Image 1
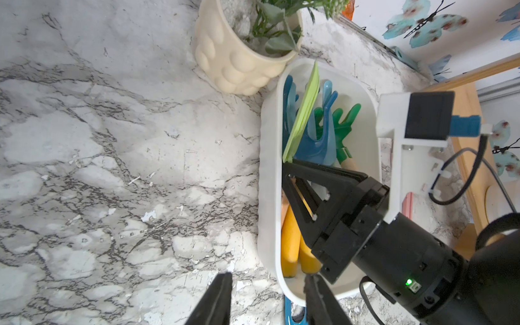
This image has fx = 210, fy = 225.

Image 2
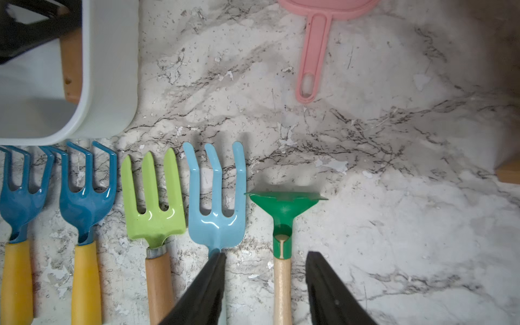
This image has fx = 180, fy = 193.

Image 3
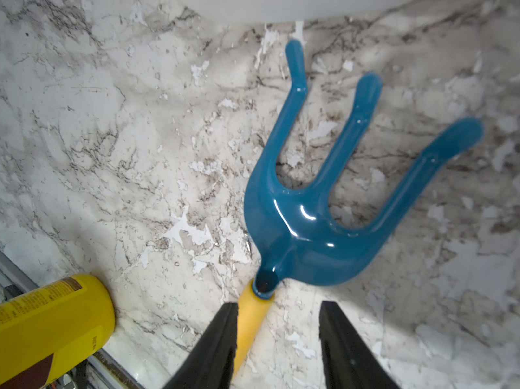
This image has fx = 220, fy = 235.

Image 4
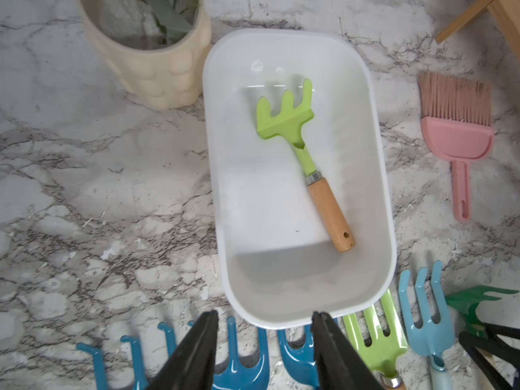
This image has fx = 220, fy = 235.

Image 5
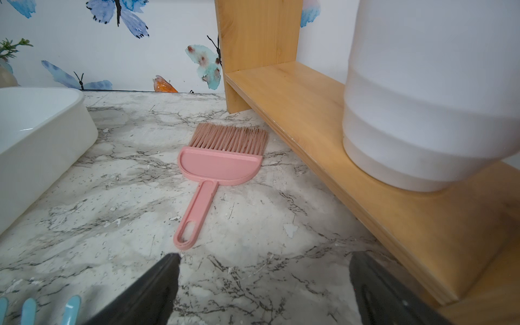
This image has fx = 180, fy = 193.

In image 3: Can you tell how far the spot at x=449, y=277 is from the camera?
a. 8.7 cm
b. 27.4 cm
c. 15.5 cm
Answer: a
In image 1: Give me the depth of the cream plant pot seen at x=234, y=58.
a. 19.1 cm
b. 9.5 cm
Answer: a
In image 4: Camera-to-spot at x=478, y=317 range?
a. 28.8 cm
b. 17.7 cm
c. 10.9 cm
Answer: a
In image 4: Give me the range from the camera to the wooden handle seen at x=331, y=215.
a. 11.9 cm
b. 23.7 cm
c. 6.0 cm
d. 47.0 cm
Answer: b
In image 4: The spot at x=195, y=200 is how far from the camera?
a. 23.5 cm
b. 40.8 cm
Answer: a
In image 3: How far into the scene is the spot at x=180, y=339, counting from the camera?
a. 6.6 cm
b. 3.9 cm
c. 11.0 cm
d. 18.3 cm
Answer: d
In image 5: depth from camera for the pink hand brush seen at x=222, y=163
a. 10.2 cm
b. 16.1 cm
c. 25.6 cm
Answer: c
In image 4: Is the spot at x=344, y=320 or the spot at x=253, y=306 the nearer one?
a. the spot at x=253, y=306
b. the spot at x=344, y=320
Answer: a
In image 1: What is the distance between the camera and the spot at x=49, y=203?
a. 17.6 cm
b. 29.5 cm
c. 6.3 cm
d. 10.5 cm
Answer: a
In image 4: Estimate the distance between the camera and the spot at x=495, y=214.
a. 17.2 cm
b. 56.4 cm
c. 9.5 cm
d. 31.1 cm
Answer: d
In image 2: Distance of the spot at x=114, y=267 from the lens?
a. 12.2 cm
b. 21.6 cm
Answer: b
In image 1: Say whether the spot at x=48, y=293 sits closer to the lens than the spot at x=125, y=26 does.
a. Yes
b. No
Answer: a
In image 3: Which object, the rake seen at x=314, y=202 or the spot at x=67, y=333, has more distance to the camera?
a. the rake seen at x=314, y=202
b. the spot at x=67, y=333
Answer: b
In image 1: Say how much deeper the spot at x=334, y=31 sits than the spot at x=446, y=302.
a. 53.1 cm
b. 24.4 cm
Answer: b
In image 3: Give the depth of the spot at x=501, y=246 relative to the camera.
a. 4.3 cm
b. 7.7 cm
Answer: b
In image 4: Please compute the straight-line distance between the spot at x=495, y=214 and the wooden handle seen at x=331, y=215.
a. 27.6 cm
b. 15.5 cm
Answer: a
